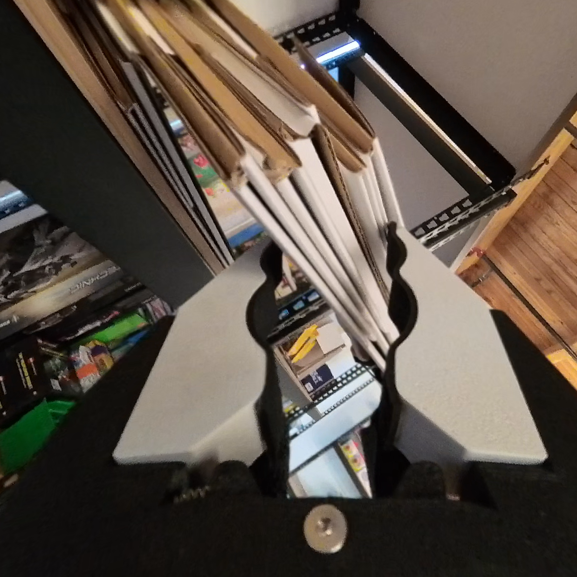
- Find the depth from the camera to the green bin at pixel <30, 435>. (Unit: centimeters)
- approximately 78.3 cm
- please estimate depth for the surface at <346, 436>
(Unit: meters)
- approximately 3.538 m
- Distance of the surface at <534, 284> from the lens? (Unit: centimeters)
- approximately 323.8 cm
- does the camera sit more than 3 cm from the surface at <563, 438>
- yes
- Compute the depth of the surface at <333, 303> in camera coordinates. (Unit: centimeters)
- approximately 13.7 cm
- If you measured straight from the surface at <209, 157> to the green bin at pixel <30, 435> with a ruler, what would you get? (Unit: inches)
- approximately 34.0 in
